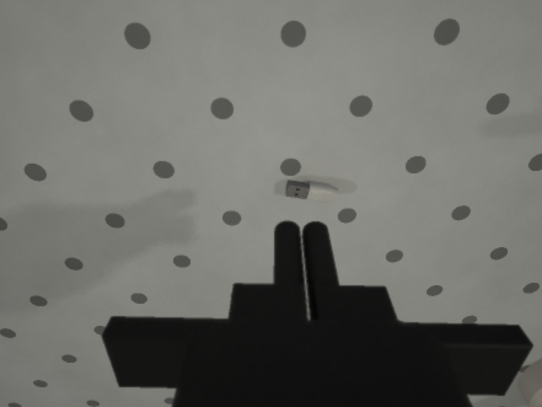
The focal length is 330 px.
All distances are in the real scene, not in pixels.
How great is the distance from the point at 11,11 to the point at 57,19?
19mm

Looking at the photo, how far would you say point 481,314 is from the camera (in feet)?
0.900

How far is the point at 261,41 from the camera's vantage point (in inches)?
5.80

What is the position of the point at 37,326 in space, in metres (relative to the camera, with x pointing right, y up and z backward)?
(-0.178, -0.091, -0.273)

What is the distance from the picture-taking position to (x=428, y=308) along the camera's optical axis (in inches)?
10.57

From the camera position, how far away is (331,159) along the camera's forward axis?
187 millimetres

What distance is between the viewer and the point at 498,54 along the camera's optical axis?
6.01 inches

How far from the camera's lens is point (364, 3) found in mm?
138

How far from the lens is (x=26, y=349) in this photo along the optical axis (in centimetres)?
29.0

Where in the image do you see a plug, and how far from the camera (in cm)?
[312, 191], 18.8 cm

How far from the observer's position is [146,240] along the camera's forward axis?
0.727 ft

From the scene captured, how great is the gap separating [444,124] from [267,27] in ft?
0.354

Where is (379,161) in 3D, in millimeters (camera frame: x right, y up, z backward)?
(63, 26, -188)
